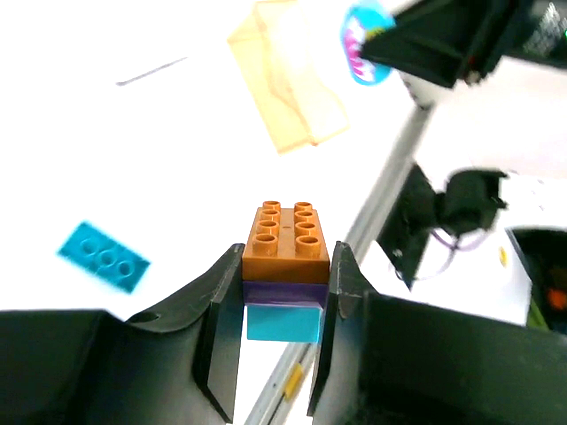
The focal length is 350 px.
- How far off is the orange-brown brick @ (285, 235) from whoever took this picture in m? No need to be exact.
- ~0.15 m
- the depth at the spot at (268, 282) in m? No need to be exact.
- ~0.13 m
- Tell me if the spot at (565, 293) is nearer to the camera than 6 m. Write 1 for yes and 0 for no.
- 1
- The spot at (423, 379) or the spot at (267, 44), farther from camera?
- the spot at (267, 44)
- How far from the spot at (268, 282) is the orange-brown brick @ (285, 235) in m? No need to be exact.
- ~0.03 m
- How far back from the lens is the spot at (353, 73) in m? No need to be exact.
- ~0.30 m
